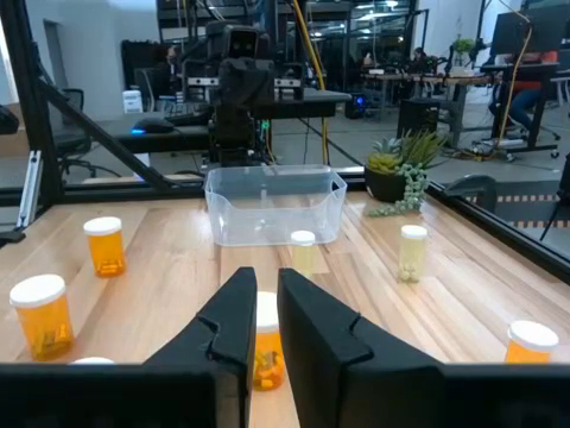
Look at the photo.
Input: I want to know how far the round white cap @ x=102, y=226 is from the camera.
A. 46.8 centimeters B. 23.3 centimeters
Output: A.
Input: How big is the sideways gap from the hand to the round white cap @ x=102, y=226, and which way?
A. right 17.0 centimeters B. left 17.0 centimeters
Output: B.
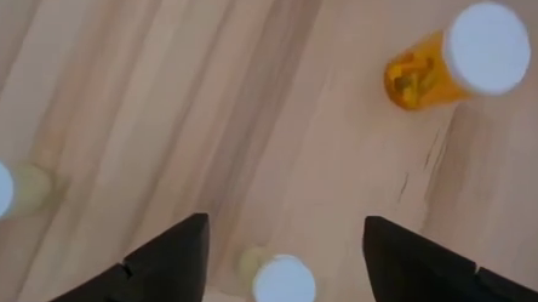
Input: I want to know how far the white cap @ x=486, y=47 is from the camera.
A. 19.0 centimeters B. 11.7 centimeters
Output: A.
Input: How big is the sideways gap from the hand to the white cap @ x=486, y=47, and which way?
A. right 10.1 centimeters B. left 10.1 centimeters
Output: A.
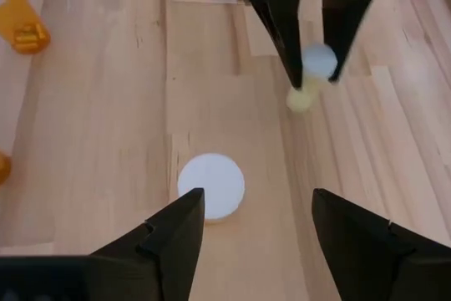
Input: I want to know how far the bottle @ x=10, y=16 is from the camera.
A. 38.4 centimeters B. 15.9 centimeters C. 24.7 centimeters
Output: C.
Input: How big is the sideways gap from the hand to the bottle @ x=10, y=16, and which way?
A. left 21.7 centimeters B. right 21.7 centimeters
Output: A.
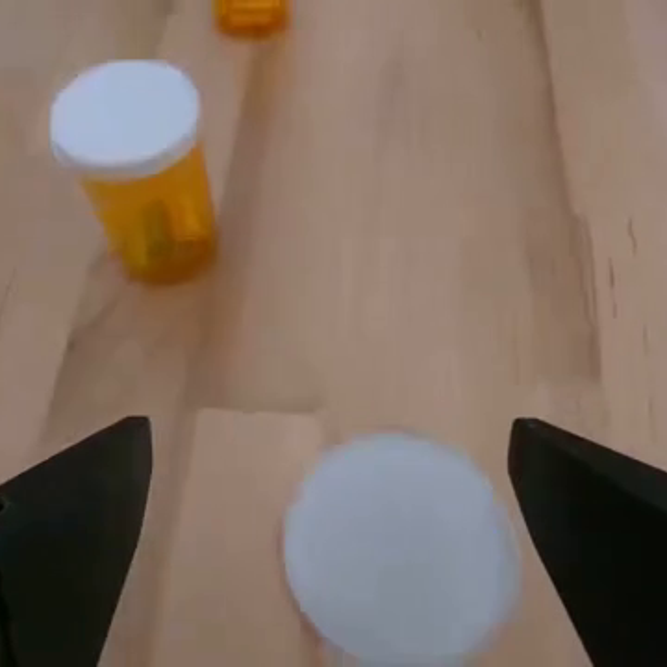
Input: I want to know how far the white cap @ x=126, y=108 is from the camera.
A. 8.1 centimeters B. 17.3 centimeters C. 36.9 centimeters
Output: B.
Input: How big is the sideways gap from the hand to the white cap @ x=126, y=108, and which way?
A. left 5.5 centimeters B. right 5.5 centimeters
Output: A.
